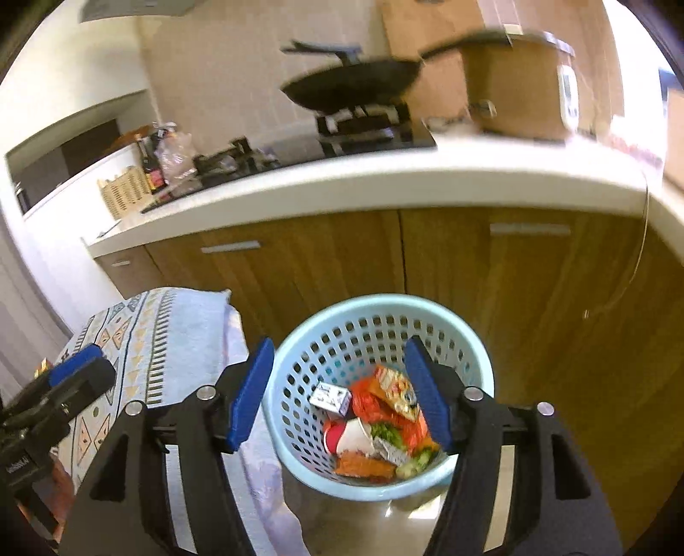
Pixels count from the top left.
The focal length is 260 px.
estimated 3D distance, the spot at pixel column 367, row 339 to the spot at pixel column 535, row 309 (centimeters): 32
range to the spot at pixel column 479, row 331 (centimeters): 45
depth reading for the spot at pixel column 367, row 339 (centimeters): 40
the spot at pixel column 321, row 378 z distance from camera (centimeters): 39
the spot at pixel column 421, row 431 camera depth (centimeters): 36
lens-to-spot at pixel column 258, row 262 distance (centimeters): 46
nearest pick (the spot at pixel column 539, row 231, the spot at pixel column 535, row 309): spot at pixel column 539, row 231
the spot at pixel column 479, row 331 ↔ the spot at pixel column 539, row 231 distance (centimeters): 23
